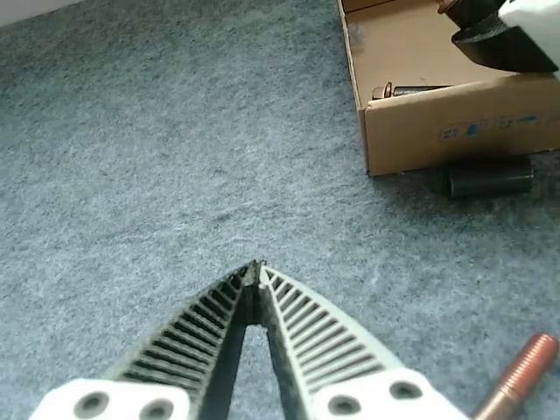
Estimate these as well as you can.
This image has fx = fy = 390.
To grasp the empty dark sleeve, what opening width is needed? around 19 millimetres
